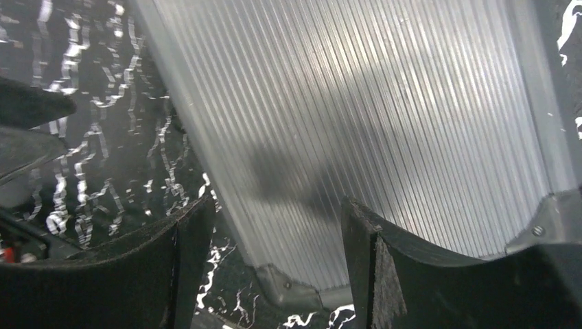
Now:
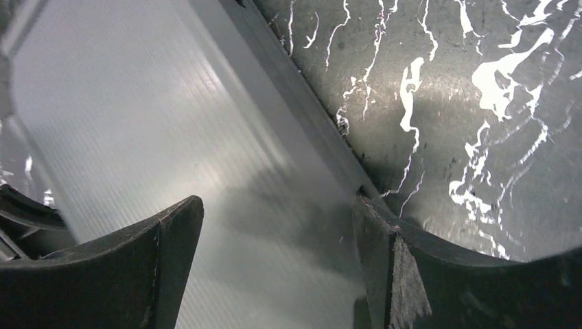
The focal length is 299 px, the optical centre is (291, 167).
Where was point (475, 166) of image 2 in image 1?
out of view
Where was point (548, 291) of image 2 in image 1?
on the gripper
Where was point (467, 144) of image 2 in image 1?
out of view
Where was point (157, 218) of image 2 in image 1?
on the gripper
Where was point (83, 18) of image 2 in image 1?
out of view
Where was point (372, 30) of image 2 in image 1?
out of view
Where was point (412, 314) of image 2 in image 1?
on the gripper
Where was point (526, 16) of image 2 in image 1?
out of view
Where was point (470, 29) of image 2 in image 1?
out of view
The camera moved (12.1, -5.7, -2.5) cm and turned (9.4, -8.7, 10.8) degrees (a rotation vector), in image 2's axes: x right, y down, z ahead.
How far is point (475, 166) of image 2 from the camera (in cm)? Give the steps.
In image 1: out of view, so can't triangulate
Depth by eye ≈ 21.0 cm
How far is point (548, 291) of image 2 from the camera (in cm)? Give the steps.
In image 1: it moves with the camera, so can't triangulate
Depth by eye ≈ 4.2 cm
